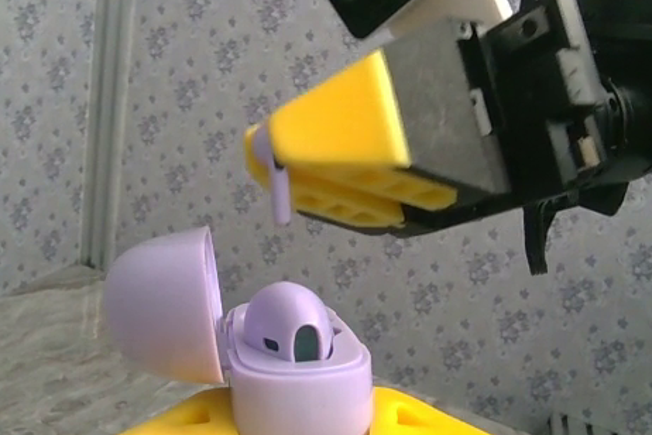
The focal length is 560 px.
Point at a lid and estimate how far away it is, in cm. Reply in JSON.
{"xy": [161, 290], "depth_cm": 7.4}
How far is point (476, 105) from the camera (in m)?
0.176
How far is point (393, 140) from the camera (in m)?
0.153
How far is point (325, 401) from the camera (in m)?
0.071
